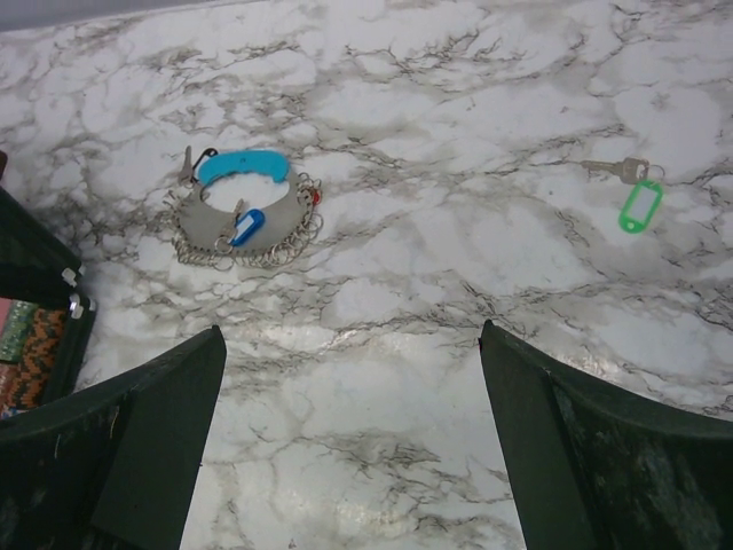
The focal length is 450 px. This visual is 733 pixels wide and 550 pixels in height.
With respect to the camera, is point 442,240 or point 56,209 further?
point 56,209

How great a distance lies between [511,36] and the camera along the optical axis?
454mm

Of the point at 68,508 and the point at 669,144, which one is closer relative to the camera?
the point at 68,508

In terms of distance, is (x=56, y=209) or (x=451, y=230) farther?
(x=56, y=209)

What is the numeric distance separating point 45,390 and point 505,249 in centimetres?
49.8

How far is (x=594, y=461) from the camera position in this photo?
0.249 ft

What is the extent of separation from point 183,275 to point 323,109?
0.242 meters

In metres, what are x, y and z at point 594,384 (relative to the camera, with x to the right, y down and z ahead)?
(0.048, 0.023, 0.095)

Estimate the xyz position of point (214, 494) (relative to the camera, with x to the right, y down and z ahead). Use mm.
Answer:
(-149, 208, 429)

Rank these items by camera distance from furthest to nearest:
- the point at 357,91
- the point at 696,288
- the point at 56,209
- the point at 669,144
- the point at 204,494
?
the point at 56,209
the point at 357,91
the point at 204,494
the point at 669,144
the point at 696,288

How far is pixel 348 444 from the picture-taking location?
40.3cm

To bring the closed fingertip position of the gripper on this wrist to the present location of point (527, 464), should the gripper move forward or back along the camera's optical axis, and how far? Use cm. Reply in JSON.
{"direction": "back", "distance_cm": 4.1}

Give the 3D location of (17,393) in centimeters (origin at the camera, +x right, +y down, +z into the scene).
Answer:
(-37.4, 12.3, 47.2)

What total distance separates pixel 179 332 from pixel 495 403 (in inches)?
16.81

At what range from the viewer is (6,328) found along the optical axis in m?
0.501

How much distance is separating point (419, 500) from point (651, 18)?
19.01 inches

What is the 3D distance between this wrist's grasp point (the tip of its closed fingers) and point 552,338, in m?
0.277

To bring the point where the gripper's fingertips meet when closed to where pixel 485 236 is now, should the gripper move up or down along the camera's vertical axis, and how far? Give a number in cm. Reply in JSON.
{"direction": "up", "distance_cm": 5.7}

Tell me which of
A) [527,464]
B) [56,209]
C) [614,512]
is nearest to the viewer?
[614,512]

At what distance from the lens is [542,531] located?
0.101 metres

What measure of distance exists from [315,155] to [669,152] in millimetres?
335

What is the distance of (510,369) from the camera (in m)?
0.120

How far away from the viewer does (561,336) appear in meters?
0.372

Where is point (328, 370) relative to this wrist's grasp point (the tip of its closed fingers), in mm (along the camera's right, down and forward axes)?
(-33, 68, 276)

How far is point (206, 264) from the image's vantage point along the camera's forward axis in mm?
495

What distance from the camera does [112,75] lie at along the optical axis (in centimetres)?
62.2

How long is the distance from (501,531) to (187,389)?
0.326 m
